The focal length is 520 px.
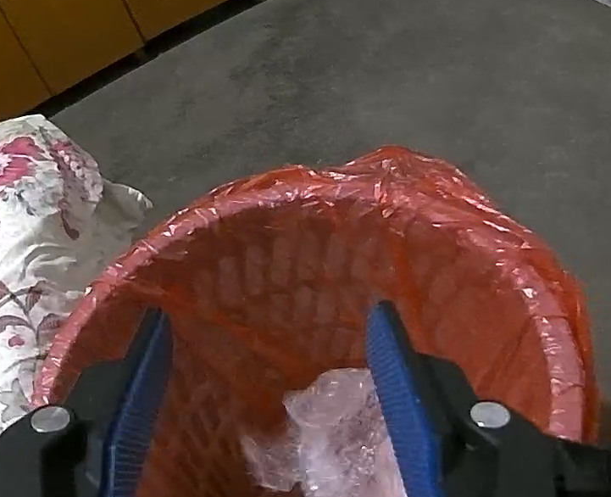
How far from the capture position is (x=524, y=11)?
128.5 cm

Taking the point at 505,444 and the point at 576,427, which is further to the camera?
the point at 576,427

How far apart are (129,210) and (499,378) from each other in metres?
0.468

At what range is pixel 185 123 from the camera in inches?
54.53

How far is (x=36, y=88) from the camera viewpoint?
158.6 cm

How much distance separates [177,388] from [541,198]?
0.770 m

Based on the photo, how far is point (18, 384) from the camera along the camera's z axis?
0.918 ft

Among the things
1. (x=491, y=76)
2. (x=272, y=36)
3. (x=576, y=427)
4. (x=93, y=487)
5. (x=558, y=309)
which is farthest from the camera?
(x=272, y=36)

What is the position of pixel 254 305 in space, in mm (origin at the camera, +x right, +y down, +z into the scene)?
(-36, 41, 372)

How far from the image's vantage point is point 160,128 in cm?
141.1

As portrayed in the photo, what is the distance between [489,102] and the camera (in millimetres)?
1094

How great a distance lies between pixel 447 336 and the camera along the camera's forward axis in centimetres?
33.3

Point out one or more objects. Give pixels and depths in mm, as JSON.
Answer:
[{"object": "red bag", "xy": [542, 280], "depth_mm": 234}]

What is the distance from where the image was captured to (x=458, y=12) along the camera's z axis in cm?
136.4

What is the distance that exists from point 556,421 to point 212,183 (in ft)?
3.522

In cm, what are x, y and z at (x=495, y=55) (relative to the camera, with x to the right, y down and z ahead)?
(48.5, -47.0, 119.0)

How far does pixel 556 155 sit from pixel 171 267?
0.869 m

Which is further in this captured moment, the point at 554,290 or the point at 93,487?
the point at 554,290
